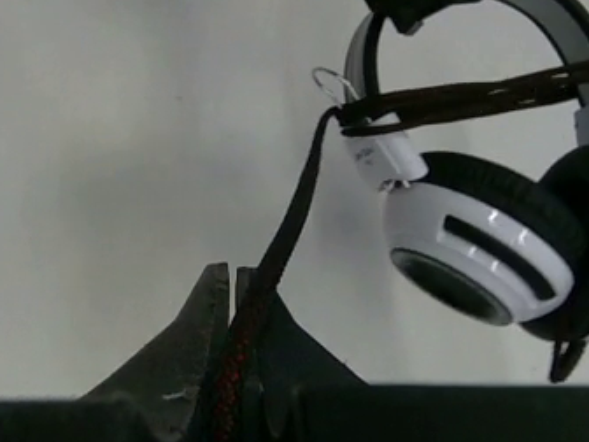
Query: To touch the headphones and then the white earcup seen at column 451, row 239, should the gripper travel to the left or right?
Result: Left.
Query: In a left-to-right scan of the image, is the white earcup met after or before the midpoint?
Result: After.
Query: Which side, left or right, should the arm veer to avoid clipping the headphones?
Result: Left.
